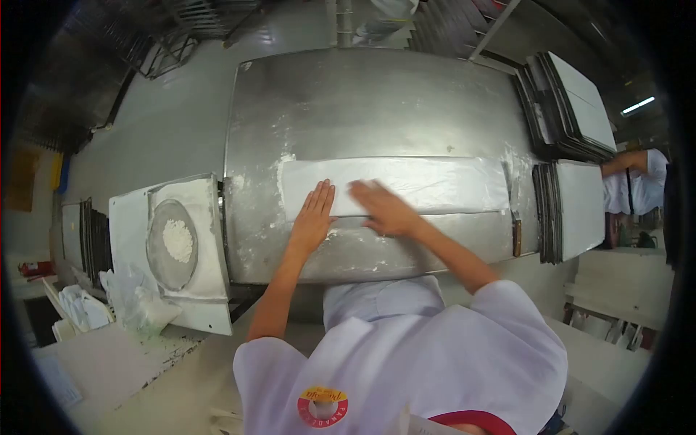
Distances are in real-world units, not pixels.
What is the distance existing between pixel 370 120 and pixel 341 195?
0.728 feet

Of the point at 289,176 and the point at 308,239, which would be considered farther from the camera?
the point at 289,176

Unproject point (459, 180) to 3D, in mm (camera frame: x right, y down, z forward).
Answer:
(305, -87, 513)

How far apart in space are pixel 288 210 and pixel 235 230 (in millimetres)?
157

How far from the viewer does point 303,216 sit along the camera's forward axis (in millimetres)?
497

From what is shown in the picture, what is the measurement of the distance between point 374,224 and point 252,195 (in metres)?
0.314

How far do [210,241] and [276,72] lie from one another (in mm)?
526

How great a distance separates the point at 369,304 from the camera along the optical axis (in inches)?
18.71

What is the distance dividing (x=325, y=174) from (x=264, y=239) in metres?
0.221

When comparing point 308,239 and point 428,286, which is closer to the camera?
point 308,239

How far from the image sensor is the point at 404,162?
1.688 ft

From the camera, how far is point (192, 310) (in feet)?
1.629

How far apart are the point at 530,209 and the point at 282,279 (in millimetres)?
750

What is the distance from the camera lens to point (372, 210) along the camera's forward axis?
1.642 feet

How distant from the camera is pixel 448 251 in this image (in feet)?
1.346

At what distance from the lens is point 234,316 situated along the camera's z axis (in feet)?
2.081

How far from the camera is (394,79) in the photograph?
1.713ft

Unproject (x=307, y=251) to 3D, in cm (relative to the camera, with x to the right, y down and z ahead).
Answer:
(-7.3, 8.1, 46.7)

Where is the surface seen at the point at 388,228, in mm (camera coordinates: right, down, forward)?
(105, 32, 495)

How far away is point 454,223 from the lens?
1.738 feet

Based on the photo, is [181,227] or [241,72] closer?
[181,227]
